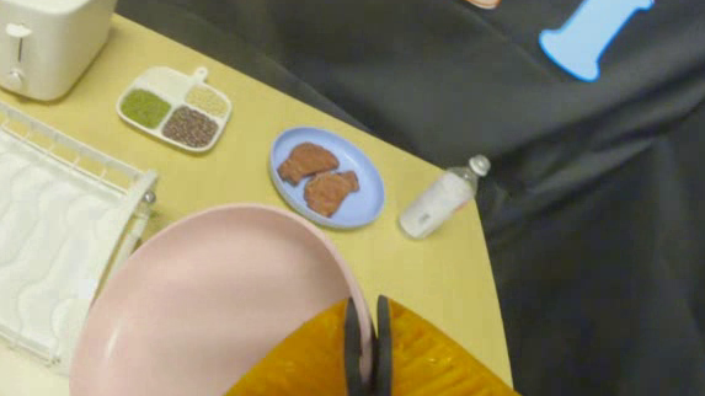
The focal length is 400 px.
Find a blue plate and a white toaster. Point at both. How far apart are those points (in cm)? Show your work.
Blue plate: at (361, 207), depth ≈ 66.3 cm
White toaster: at (54, 22), depth ≈ 35.7 cm
Difference across the image ≈ 47.0 cm
Depth difference = 66.3 - 35.7 = 30.6 cm
Distance = sqrt(difference across the image^2 + depth difference^2) = sqrt(47.0^2 + 30.6^2) = 56.1 cm
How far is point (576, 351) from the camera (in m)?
0.79
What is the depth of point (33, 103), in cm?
44.5
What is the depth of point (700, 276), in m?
0.62
